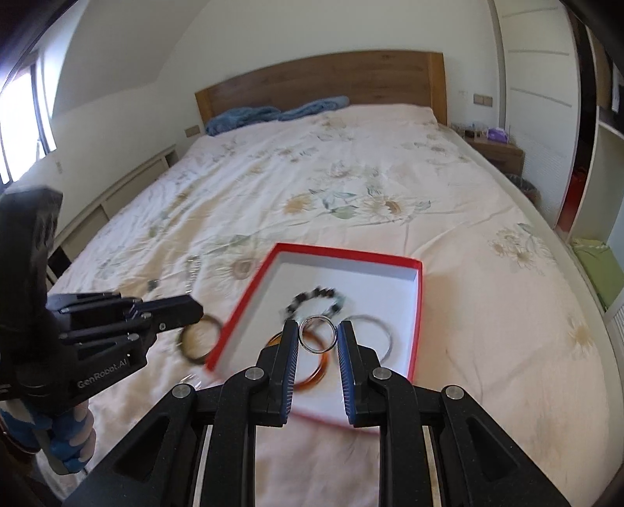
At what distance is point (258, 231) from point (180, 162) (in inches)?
49.70

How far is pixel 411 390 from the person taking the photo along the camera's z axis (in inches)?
2.66

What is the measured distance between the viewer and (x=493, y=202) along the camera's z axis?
405 mm

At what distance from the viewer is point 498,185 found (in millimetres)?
461

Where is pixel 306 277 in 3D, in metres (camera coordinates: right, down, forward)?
(-0.016, 0.016, 0.341)

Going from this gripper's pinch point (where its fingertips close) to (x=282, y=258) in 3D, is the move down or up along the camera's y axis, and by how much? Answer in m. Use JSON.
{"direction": "up", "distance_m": 0.048}

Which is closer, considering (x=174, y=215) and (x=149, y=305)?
(x=149, y=305)

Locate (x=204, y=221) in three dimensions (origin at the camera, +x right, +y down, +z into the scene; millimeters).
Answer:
(-279, -111, 543)

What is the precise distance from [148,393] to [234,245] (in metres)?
0.304

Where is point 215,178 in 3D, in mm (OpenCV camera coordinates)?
(-384, -330, 807)

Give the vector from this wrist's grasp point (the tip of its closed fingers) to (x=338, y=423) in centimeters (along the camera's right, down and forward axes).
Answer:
(1.9, 11.7, 6.9)

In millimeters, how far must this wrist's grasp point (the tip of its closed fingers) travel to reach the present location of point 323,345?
145

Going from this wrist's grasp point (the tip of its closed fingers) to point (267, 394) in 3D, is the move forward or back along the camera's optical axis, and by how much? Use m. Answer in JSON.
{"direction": "back", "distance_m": 0.058}

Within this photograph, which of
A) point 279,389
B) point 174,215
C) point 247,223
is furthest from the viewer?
point 174,215

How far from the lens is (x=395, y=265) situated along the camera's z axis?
0.302 m

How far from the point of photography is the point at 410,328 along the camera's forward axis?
0.853ft

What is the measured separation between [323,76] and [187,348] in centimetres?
171.0

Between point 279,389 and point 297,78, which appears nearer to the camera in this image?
point 279,389

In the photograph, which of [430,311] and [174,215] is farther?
[174,215]

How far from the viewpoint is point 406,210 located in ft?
1.410

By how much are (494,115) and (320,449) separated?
6.940ft

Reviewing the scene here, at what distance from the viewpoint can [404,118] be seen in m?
1.013

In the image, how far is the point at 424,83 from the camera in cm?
114.0

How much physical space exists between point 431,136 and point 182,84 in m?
1.975

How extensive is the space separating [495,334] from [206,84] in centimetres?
221.5

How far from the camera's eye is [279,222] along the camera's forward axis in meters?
0.473

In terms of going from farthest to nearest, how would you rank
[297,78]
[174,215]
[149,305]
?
1. [297,78]
2. [174,215]
3. [149,305]
